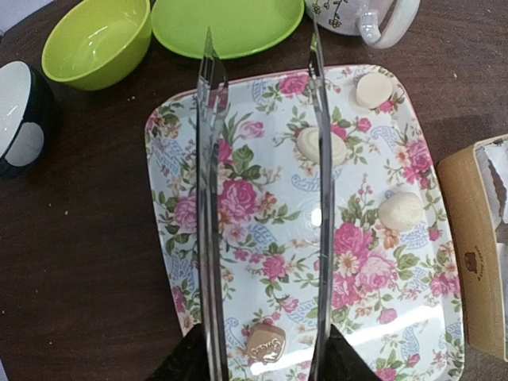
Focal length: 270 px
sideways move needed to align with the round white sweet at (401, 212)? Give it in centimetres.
right 9.9 cm

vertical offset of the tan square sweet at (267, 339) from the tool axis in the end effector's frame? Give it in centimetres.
down 7.2 cm

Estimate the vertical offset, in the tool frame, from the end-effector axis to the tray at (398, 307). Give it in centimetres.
down 6.5 cm

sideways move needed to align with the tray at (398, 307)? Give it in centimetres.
right 10.5 cm

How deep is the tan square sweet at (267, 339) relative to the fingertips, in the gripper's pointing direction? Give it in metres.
0.050 m

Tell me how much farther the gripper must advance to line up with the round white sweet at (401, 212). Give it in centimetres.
9.3 cm

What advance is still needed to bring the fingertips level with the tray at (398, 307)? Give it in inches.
2.6 in

